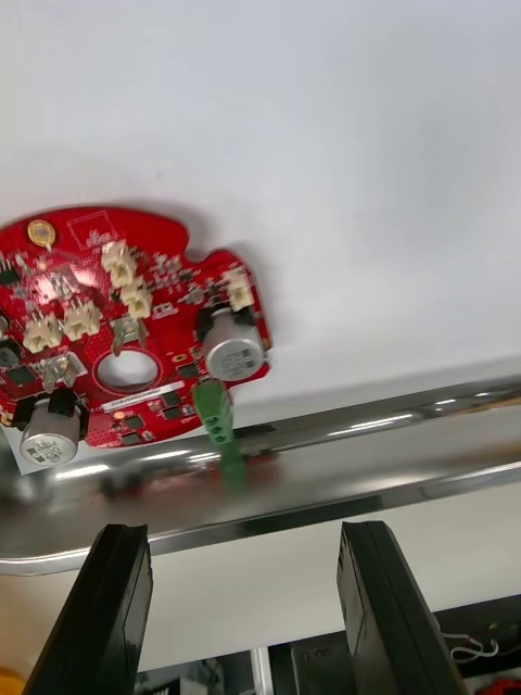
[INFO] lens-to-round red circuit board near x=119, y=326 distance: 119 millimetres
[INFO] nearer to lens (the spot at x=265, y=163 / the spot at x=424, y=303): the spot at x=265, y=163
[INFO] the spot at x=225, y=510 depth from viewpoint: 145 millimetres
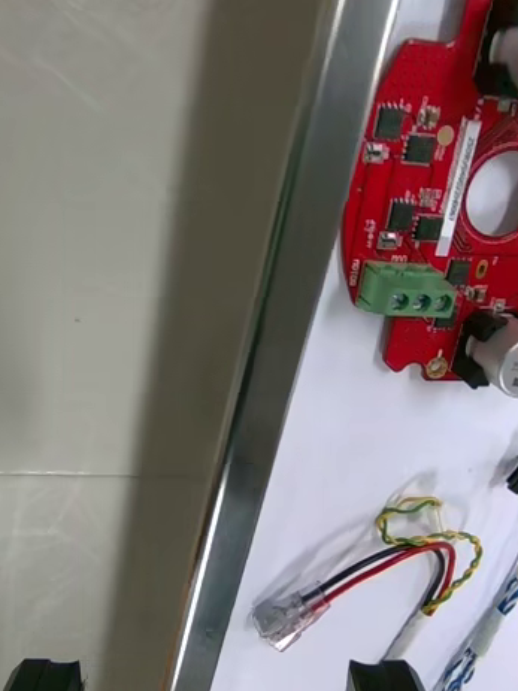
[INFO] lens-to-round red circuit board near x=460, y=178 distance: 138 millimetres
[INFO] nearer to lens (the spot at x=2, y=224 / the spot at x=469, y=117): the spot at x=2, y=224
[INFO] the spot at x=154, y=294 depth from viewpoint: 120 millimetres
